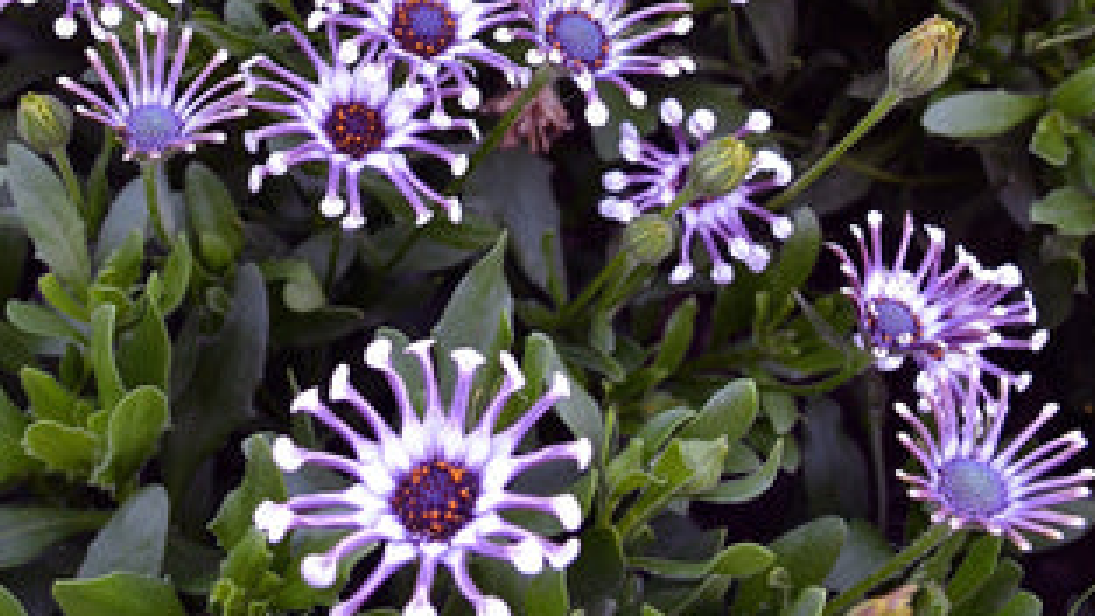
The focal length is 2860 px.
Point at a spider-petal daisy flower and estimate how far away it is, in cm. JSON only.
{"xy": [428, 484], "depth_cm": 48.9}
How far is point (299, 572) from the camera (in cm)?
49.8
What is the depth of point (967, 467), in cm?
53.5
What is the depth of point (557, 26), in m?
0.56
